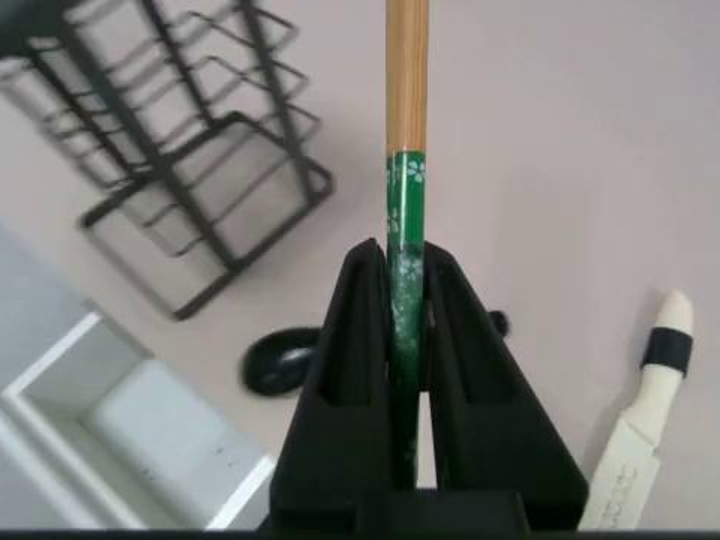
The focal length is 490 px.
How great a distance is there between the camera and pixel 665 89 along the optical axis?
1.382 feet

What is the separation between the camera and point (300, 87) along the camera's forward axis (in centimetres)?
43.4

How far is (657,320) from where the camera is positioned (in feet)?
0.996

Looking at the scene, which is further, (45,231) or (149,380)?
(149,380)

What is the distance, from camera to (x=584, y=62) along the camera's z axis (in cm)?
44.3

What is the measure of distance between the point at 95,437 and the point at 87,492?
13.7 centimetres

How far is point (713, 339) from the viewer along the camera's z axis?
0.977 feet

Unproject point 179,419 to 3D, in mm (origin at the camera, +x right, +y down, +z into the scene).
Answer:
(-256, 213, 698)

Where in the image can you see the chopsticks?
(407,90)

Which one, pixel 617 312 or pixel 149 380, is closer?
pixel 617 312

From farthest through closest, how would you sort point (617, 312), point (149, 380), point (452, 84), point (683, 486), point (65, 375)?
point (149, 380), point (65, 375), point (452, 84), point (617, 312), point (683, 486)

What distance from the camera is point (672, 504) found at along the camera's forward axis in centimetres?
25.2

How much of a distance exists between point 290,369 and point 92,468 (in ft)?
1.277

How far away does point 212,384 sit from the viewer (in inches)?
11.74

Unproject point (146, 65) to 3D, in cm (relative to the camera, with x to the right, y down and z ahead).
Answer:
(-20.2, -19.4, 46.5)

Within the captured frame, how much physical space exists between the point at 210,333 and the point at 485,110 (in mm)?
285

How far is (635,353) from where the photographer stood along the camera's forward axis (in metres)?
0.296

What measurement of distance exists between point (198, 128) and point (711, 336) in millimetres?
404
